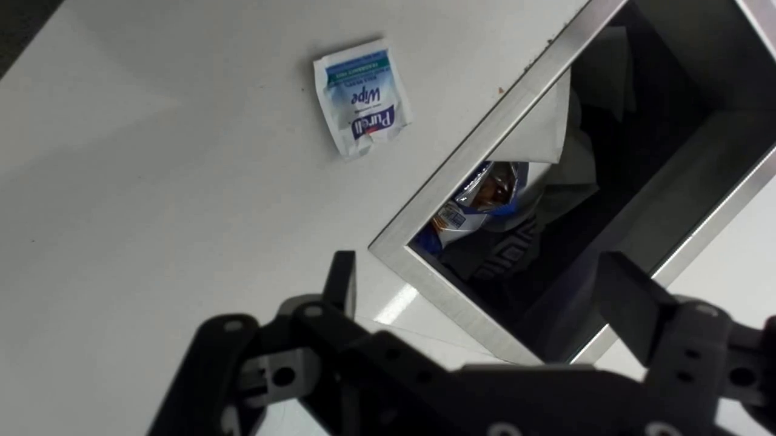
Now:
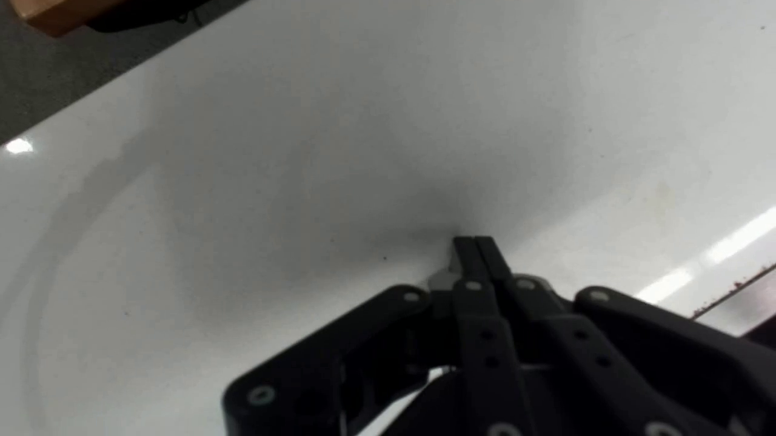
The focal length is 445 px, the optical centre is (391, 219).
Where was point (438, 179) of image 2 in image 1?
[321, 20]
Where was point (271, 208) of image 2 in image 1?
[211, 74]
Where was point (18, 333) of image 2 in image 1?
[73, 210]
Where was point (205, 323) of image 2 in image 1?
[197, 168]
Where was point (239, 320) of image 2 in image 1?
[219, 159]
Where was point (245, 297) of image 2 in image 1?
[217, 143]
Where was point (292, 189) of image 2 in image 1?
[221, 56]
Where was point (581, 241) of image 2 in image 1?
[435, 38]
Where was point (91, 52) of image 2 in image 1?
out of view
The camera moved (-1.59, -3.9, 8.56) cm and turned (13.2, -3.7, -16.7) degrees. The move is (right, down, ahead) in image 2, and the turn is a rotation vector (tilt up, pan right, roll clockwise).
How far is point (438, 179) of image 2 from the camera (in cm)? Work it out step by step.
In image 1: (321, 20)
Lens distortion: small
With the camera's turn undone = (321, 20) rotated by (-13.2, 3.7, 16.7) degrees = (395, 126)
Shift in y = 126 − 179 = -53 px
Pixels from centre = 126 − 219 = -93 px
Depth = (focal length × move down − pixels from centre × move ahead) ÷ shift = (445 × (-3.9) − (-93) × 8.56) ÷ (-53) = (-1735.5 − (-796.08)) ÷ (-53) = -939.42 ÷ (-53) = 17.7 cm
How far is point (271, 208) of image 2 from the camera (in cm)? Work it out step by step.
In image 1: (211, 74)
Lens distortion: small
With the camera's turn undone = (211, 74) rotated by (-13.2, 3.7, 16.7) degrees = (283, 144)
Shift in y = 144 − 208 = -64 px
Pixels from centre = 144 − 219 = -75 px
Depth = (focal length × move down − pixels from centre × move ahead) ÷ shift = (445 × (-3.9) − (-75) × 8.56) ÷ (-64) = (-1735.5 − (-642)) ÷ (-64) = -1093.5 ÷ (-64) = 17.1 cm
